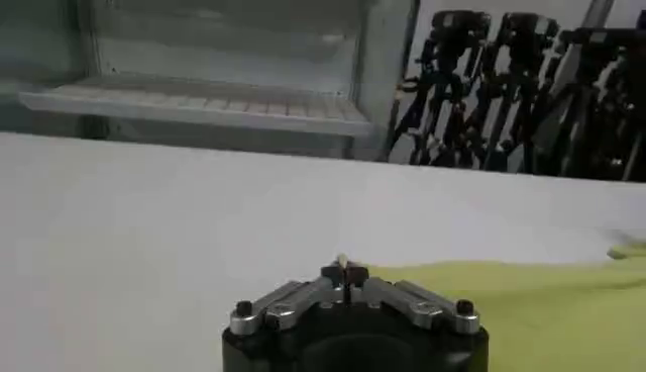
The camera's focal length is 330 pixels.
The distance between the lens and the surface at (441, 275) is 27.9 centimeters.
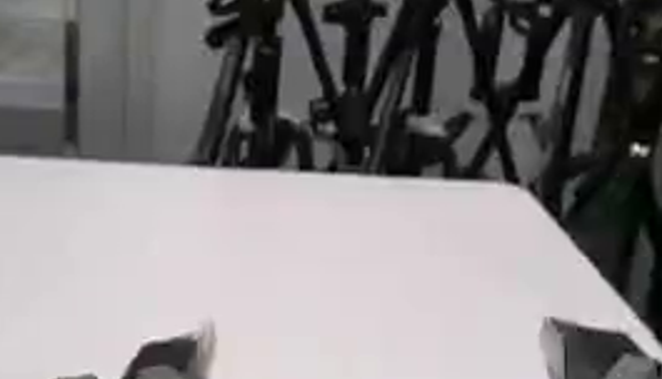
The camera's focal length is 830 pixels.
The distance between the lens and the surface at (206, 283) is 53.1 centimeters.
